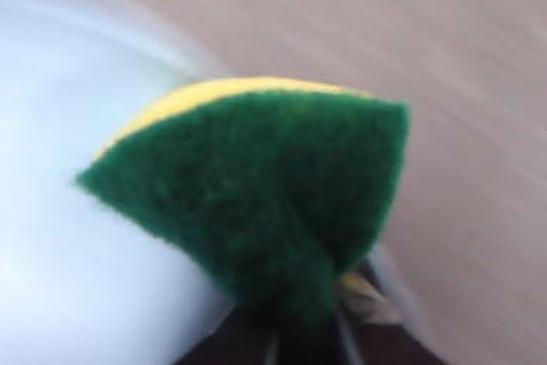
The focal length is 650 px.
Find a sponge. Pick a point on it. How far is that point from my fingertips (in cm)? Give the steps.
Where the fingertips would meet: at (306, 276), depth: about 13.4 cm
Sponge: at (264, 176), depth: about 10.6 cm
Forward = object depth - fingertip depth = 10.6 - 13.4 = -2.8 cm
Right of the fingertips: about -0.7 cm
Down from the fingertips: about -2.2 cm
Total distance = sqrt(forward^2 + right^2 + down^2) = sqrt((-2.8)^2 + (-0.7)^2 + (-2.2)^2) = 3.6 cm
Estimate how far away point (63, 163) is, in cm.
30.4
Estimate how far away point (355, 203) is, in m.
0.111
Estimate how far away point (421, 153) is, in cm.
36.5
